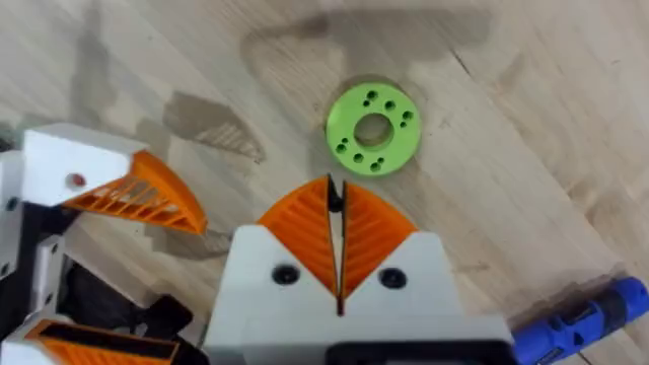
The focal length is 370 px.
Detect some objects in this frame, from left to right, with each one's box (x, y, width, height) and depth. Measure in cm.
- green round disc: [326, 83, 95, 93]; 35.0 cm
- blue screwdriver: [513, 277, 136, 88]; 41.0 cm

